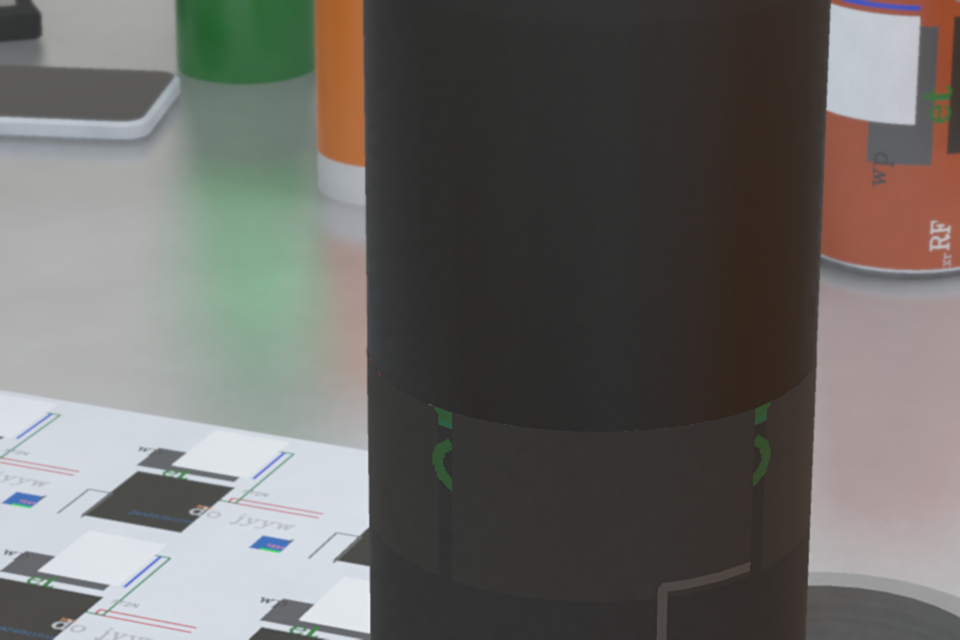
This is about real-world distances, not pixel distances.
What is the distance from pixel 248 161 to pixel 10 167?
0.298ft

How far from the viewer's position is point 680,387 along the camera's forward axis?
593mm

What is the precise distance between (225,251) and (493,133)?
57.7cm

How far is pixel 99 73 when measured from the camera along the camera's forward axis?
132.6cm

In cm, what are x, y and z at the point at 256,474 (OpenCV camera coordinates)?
(-6.6, 4.6, 96.2)

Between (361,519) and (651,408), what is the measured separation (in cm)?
34.8

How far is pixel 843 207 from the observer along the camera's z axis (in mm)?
1117

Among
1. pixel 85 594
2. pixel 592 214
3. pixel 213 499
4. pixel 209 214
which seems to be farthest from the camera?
pixel 209 214

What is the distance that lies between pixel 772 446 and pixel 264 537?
332 millimetres

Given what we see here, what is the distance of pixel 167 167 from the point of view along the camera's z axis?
1237mm

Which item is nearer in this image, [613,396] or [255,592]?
[613,396]

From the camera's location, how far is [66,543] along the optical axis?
0.916m

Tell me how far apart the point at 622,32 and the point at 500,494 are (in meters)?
0.093

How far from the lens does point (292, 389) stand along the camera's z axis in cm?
102.6

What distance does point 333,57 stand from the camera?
1.181 metres

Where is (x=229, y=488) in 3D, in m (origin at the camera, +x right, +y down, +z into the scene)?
(-0.074, 0.050, 0.953)

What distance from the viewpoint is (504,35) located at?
57.1 cm

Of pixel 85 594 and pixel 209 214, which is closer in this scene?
pixel 85 594

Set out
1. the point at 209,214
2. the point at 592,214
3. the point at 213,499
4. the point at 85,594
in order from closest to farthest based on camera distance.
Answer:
1. the point at 592,214
2. the point at 85,594
3. the point at 213,499
4. the point at 209,214

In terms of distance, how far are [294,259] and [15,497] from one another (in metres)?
0.218

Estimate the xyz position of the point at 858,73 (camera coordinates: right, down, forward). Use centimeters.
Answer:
(12.8, -8.4, 109.7)

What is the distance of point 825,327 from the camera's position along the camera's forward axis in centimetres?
107.8
